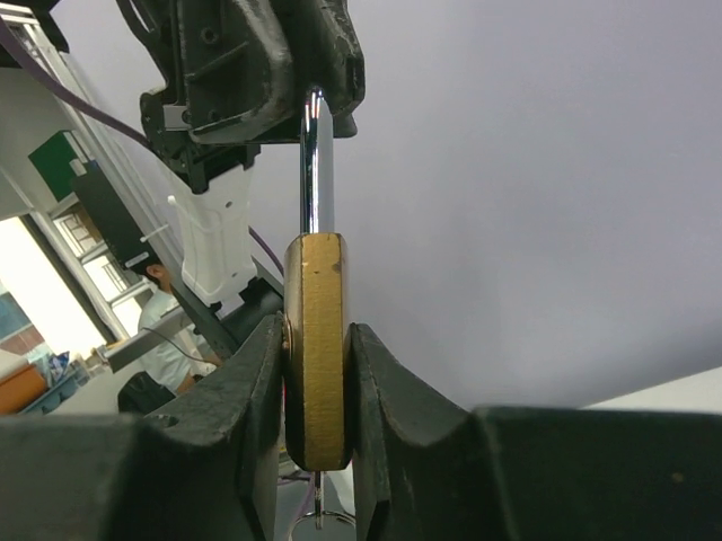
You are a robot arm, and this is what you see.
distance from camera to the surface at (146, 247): 956 millimeters.
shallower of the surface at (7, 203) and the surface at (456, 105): The surface at (456, 105).
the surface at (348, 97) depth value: 136 millimeters.
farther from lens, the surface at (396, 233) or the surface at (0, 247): The surface at (0, 247).
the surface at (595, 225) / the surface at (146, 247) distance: 797 millimeters.
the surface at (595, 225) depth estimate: 690 millimeters.
